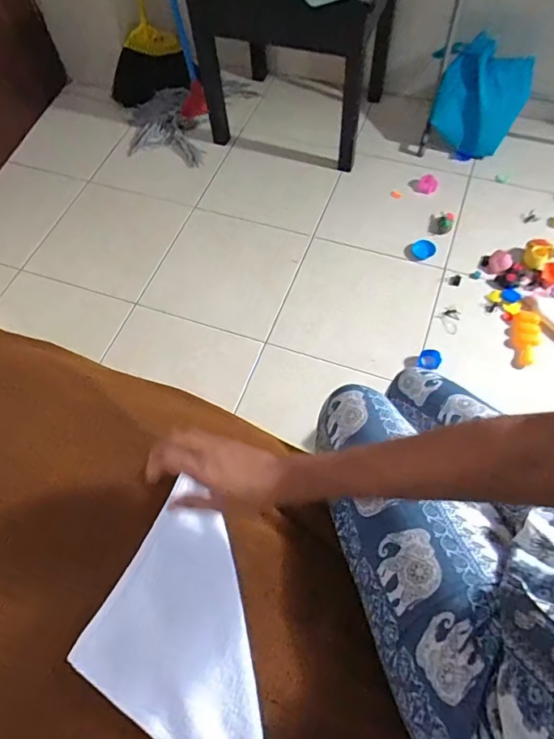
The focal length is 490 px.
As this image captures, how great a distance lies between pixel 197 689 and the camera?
17.87 inches

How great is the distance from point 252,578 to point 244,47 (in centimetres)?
192.1

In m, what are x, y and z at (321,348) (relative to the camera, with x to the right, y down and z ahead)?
(0.118, -0.055, 1.302)

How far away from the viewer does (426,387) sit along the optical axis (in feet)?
2.250

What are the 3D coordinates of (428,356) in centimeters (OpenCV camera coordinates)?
(40.2, -3.6, 129.2)

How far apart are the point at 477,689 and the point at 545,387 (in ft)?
3.362

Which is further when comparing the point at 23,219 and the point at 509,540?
the point at 23,219

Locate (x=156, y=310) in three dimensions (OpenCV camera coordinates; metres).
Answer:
(-0.342, -0.167, 1.383)

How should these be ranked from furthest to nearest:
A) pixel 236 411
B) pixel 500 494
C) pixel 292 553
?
pixel 236 411 > pixel 292 553 > pixel 500 494

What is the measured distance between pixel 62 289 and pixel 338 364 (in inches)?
32.12

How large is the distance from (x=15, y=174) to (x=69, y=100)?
39.6cm

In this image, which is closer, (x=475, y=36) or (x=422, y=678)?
(x=422, y=678)

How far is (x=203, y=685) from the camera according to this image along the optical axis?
0.456m

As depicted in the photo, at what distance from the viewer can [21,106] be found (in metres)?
1.593

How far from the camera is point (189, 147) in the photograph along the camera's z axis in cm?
174.1

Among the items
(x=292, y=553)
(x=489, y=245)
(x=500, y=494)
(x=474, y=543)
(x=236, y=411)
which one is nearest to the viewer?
(x=500, y=494)

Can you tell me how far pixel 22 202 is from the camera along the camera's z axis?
162.6cm

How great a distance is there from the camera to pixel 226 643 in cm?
47.5

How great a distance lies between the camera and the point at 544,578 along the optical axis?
0.437 meters

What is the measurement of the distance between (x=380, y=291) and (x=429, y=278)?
16.8cm

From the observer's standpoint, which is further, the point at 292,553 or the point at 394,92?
the point at 394,92

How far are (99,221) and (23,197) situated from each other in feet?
0.861

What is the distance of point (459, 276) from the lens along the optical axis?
1.409 metres
